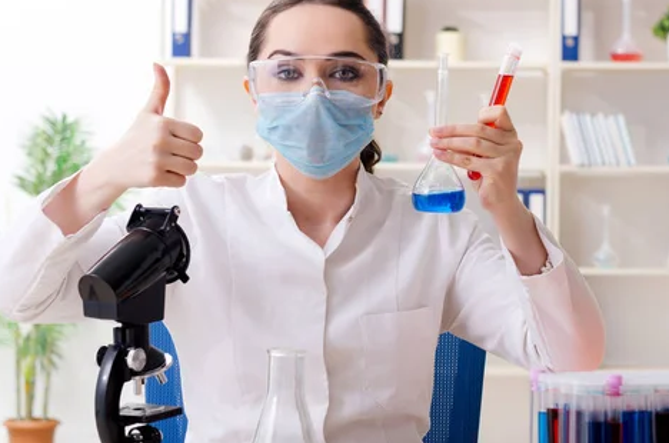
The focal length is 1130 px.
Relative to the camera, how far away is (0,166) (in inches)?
197

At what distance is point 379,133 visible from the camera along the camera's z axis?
192 inches

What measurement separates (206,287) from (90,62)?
335 cm

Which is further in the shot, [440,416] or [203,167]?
[203,167]

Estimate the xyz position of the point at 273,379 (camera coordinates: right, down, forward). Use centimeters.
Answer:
(-6, 15, 110)

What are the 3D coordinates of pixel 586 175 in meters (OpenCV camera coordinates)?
(1.08, -0.20, 4.81)

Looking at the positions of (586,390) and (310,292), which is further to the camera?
(310,292)

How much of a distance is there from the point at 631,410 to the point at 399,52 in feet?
12.2

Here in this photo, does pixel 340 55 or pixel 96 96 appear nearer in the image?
pixel 340 55

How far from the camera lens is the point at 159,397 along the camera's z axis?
1.91 meters

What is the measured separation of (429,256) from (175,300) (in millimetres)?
443

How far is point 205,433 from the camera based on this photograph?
5.97ft

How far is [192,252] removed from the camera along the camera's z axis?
1.88 meters

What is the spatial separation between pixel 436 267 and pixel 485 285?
90 millimetres

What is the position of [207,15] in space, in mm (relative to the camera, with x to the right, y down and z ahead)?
(-555, -907, 4965)

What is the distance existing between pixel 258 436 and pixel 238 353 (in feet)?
2.38

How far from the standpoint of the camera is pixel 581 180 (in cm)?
486

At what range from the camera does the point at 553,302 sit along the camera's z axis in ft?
5.47

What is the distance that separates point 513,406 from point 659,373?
3812 mm

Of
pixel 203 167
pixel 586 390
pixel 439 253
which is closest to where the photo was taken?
pixel 586 390

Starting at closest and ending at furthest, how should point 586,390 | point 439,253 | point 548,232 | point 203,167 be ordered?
point 586,390, point 548,232, point 439,253, point 203,167

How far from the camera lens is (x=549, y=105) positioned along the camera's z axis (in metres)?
4.61

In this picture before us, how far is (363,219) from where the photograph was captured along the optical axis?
1947mm
